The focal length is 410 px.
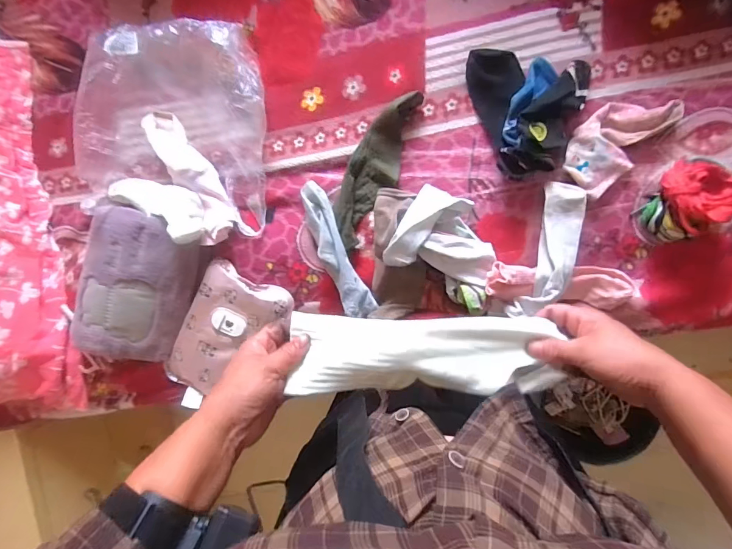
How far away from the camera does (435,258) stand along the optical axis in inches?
24.73

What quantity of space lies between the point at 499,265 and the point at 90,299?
2.174 feet

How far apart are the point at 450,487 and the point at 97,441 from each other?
97.8 centimetres

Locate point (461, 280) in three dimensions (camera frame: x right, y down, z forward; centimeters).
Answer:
(14.7, 0.9, 63.3)

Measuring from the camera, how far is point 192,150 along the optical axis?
26.97 inches

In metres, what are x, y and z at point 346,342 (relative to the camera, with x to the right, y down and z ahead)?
(-0.018, 0.064, 0.382)

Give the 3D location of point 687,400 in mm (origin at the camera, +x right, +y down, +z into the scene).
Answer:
(232, 91, 296)

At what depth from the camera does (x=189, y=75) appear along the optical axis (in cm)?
64.8

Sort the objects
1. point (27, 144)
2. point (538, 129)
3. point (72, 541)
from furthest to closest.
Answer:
point (27, 144) > point (538, 129) > point (72, 541)

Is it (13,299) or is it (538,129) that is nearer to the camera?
(538,129)

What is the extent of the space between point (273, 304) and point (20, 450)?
24.55 inches

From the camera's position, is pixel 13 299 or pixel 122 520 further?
pixel 13 299

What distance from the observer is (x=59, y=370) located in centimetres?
73.7

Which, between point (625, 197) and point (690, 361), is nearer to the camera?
point (625, 197)

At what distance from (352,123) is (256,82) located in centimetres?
16.3

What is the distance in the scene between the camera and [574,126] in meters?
0.620

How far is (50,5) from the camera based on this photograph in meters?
0.731

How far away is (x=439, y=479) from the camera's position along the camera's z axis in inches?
9.40

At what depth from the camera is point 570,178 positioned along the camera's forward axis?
1.990 feet

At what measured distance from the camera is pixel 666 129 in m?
0.613

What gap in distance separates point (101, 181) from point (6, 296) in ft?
0.854

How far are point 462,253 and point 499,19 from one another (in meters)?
0.363

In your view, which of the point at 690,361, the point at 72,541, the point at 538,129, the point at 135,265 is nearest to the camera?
the point at 72,541
